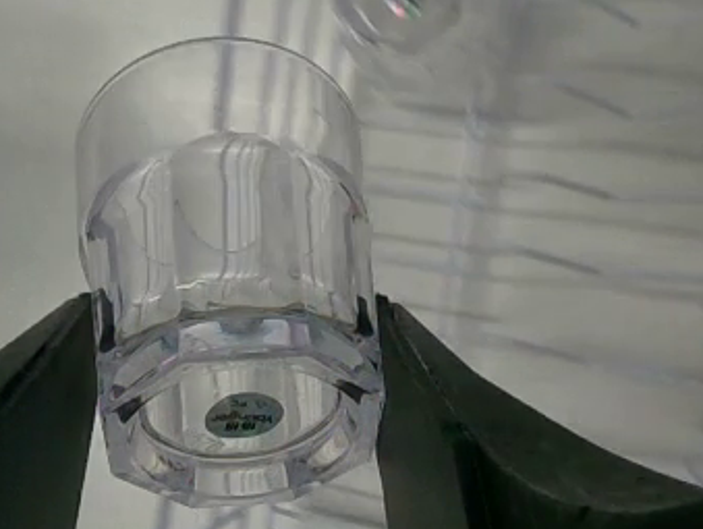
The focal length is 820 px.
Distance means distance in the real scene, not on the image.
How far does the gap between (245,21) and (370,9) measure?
0.119 meters

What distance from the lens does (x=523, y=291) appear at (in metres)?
0.366

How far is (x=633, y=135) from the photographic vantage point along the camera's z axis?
0.353 meters

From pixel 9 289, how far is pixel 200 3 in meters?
0.179

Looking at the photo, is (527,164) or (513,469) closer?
(513,469)

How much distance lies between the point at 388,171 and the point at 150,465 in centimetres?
25.5

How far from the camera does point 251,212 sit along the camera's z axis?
13.4 centimetres

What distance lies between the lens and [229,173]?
0.137m

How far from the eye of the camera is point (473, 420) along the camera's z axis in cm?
9.3

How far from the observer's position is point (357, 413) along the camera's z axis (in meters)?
0.132

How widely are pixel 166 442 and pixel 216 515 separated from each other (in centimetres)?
28.5

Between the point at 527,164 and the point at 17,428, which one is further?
the point at 527,164

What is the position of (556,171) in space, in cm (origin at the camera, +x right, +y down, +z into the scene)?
(8.7, -4.1, 36.0)

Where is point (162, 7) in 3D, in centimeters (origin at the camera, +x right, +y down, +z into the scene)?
(-9.3, -12.7, 38.9)

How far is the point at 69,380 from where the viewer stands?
12.3 centimetres

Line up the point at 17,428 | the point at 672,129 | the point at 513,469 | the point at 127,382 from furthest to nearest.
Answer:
the point at 672,129, the point at 127,382, the point at 17,428, the point at 513,469

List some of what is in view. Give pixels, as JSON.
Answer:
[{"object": "clear glass tumbler", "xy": [231, 328]}]

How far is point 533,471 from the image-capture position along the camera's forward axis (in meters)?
0.077
